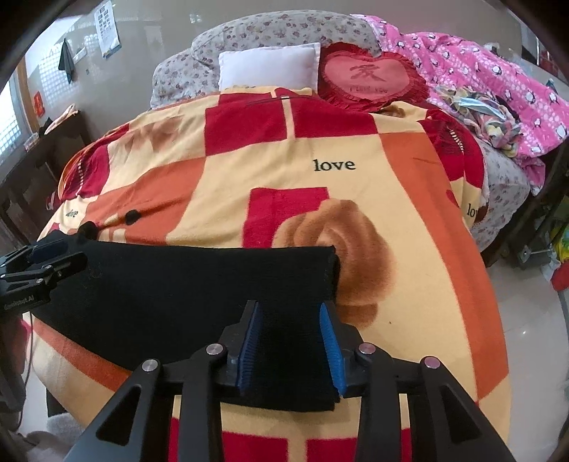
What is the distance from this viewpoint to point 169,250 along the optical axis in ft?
0.57

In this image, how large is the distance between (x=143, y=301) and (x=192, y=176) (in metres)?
0.20

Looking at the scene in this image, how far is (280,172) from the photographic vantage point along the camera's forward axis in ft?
0.86

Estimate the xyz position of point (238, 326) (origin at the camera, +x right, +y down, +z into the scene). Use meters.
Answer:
(-0.021, 0.033, 0.092)

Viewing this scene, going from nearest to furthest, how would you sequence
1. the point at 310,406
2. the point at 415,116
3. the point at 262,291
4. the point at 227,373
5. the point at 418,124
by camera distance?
the point at 227,373, the point at 310,406, the point at 262,291, the point at 418,124, the point at 415,116

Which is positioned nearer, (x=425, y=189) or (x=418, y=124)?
(x=425, y=189)

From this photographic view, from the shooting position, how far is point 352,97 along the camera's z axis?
2.016 feet

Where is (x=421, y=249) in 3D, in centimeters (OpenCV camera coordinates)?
(12.4, -0.3, 17.3)

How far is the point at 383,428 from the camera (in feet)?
0.13

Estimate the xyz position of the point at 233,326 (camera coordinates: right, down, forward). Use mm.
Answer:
(-23, 33, 92)

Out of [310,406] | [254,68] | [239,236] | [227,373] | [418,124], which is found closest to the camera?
[227,373]

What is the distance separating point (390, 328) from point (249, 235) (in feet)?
0.48

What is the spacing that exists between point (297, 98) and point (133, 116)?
4.966 feet

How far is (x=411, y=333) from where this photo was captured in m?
0.13

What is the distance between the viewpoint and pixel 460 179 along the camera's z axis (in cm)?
32.2

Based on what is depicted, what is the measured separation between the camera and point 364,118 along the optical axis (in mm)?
270

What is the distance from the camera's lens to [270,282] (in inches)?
5.66

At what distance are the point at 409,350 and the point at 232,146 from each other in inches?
12.77

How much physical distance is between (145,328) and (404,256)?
22.1 cm

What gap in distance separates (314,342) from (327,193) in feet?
0.55

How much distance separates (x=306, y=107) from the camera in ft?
0.91

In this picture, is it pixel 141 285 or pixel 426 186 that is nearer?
pixel 141 285
